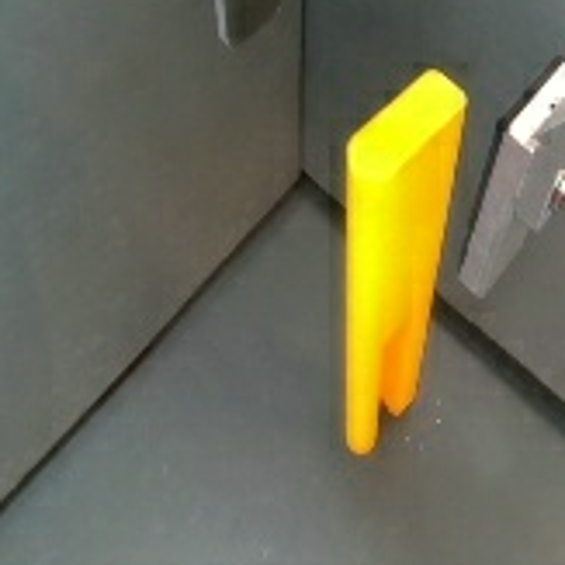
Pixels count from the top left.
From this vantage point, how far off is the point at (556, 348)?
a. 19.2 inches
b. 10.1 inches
b
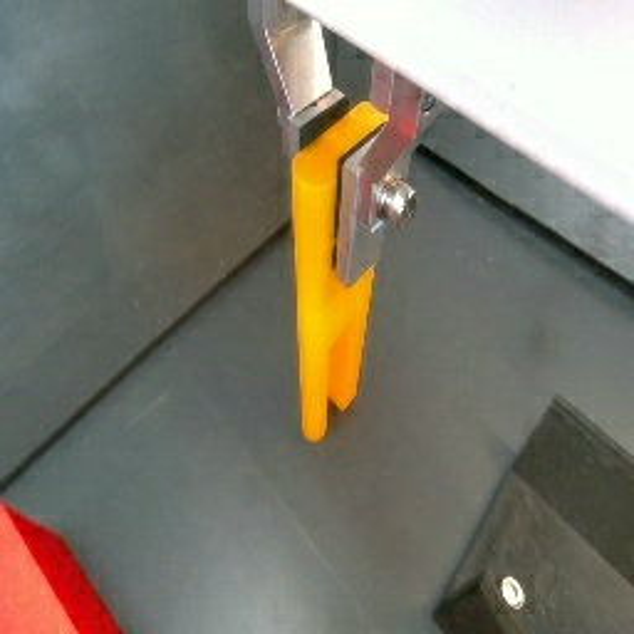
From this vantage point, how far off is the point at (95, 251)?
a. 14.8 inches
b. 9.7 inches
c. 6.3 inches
b
